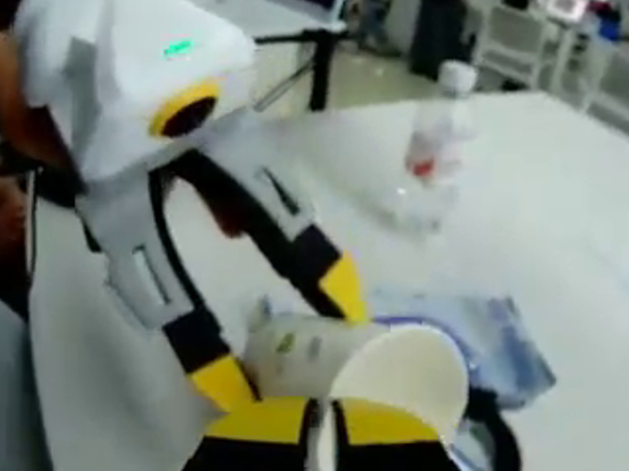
### If someone dragged the cup to the bottle, would that drag bring the object closer to the camera or farther from it?
farther

### in the photo, does the cup have to go down or up to get to the bottle?
up

### Would the bottle turn out too wide for fingers spreading to 9.5 cm? (Y/N)
N

### answer left or right: which way must the bottle move to be horizontally centred in the image?
left

